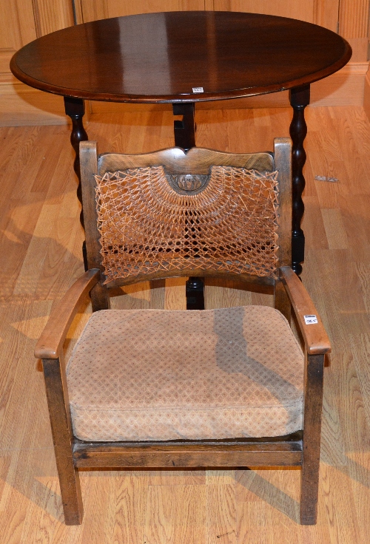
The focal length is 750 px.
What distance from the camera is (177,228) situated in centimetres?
196

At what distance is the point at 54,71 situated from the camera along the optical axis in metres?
2.34

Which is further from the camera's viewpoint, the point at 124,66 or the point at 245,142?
the point at 245,142

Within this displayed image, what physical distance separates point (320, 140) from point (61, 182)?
4.36 ft

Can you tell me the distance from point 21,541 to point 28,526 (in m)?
0.05

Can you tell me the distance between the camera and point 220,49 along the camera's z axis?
7.99 ft

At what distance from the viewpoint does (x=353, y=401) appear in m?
2.21

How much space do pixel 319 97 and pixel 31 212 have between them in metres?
1.85

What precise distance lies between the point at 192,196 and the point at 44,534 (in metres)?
0.92

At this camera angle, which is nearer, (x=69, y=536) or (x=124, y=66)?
(x=69, y=536)

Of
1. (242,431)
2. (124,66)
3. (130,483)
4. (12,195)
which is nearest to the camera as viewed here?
(242,431)

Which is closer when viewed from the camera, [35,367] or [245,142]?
[35,367]

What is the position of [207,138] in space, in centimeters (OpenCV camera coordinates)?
(12, -70, 394)

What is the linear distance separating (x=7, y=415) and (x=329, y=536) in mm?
992

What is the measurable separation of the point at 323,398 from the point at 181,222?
2.36ft

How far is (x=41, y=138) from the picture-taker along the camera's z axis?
407 centimetres

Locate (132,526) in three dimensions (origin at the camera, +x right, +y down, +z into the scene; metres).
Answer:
(-0.13, 0.63, 1.87)

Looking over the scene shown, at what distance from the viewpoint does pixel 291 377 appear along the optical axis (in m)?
1.68

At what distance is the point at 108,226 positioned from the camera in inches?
74.6

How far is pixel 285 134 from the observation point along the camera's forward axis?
3.92m

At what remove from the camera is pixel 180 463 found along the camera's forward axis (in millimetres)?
1710

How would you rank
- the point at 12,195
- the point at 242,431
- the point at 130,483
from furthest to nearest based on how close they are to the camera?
the point at 12,195, the point at 130,483, the point at 242,431

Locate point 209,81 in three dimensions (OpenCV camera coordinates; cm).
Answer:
(7, -55, 217)
